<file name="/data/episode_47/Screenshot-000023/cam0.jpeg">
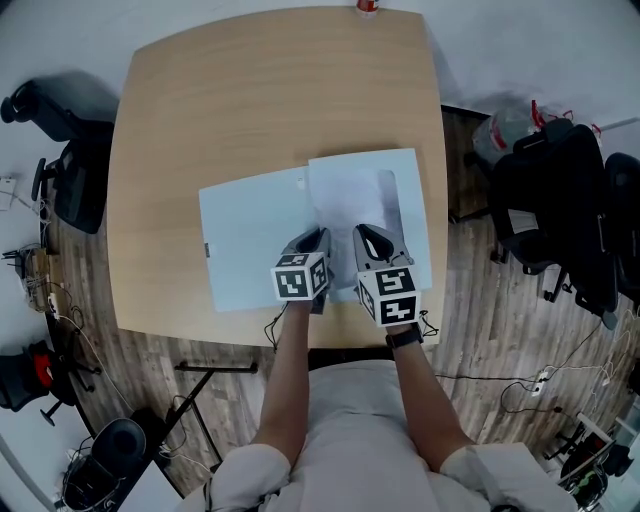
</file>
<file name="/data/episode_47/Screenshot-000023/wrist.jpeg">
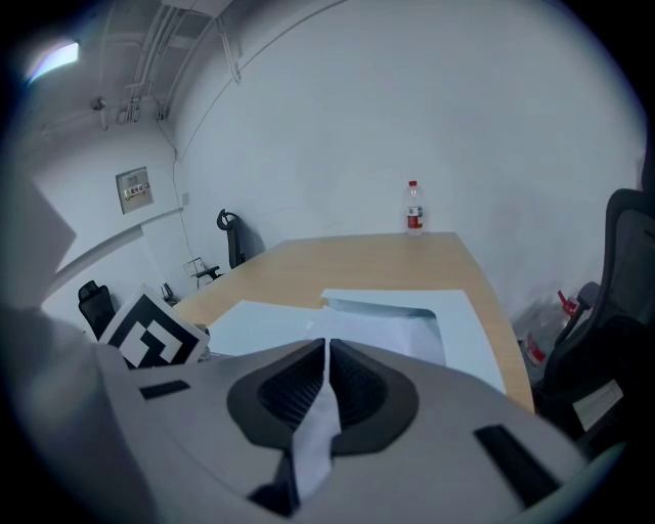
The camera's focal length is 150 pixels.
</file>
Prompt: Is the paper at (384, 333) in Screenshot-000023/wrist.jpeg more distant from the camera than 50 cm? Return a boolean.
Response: False

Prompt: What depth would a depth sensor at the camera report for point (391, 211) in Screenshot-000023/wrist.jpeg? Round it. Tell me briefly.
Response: Around 68 cm.

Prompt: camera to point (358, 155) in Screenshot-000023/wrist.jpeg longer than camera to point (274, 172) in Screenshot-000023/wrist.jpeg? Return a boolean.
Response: False

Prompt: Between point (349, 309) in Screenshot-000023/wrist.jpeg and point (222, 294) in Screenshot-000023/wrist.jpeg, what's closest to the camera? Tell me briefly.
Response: Closer: point (349, 309) in Screenshot-000023/wrist.jpeg

